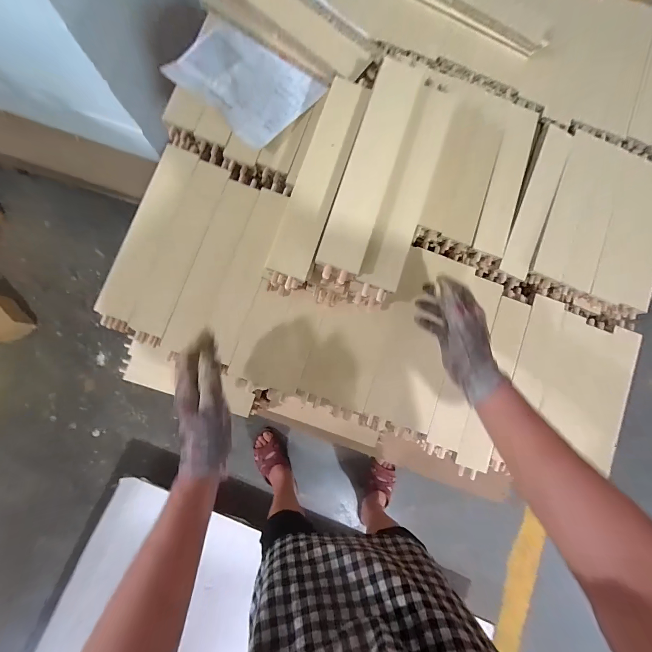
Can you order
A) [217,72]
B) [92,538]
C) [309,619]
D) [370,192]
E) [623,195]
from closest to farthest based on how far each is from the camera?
[370,192] < [309,619] < [217,72] < [623,195] < [92,538]

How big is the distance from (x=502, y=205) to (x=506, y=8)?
0.358m

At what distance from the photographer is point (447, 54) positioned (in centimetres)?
55.1

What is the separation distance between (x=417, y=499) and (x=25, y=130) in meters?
1.814

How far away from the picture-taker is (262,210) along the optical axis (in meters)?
0.467

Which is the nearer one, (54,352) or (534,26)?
(534,26)

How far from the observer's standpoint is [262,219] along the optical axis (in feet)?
1.535

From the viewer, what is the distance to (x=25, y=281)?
95.4 cm

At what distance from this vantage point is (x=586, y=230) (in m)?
0.526

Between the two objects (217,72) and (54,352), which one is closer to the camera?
(217,72)

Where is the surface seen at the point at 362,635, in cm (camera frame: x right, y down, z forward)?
(5.1, 44.1, 42.1)

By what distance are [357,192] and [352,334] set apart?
0.691 ft

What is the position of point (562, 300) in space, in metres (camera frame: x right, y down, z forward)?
(0.422, -0.045, 0.528)

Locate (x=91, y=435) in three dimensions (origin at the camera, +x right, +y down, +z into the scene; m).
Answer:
(-0.766, 0.357, 0.966)

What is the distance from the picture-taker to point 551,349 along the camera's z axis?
1.643 feet

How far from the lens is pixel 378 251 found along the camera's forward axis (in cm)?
37.7

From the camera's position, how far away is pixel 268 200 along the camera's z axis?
0.466 m

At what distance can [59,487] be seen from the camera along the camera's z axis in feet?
3.274

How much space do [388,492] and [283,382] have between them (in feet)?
2.389

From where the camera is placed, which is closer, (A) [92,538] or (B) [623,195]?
(B) [623,195]

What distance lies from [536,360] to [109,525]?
114.0 centimetres

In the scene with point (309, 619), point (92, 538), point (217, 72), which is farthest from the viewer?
point (92, 538)

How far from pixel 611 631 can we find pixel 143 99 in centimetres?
113.4
